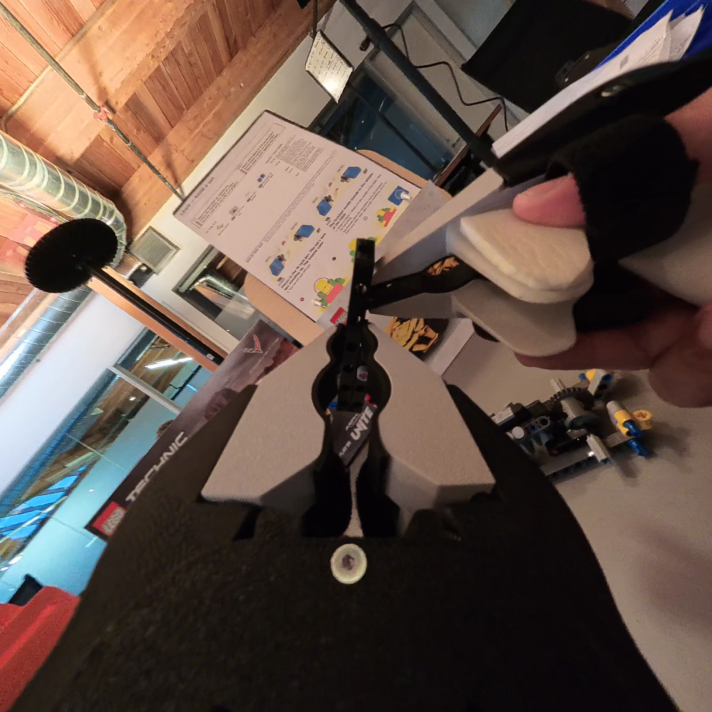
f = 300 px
Relative to the spot at (666, 343), the spot at (548, 10) is further back by 0.960 metres.
The distance between the lens and the spot at (587, 88) is 0.428 metres.
The camera sees the spot at (591, 522) at a depth of 0.169 metres.
Straight-line distance, the spot at (144, 499) to the spot at (587, 88): 0.668 metres.
The spot at (253, 22) is at a depth of 3.333 metres.
